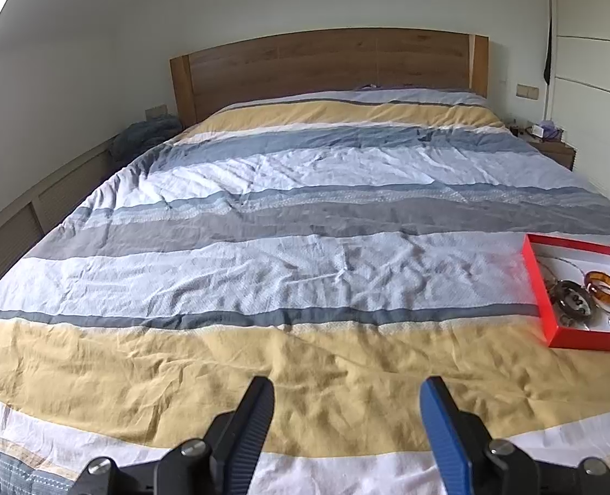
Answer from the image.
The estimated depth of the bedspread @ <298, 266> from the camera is 0.50 m.
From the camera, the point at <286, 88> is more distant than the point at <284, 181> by 0.95 m.
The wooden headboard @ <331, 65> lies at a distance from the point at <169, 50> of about 1.01 m.
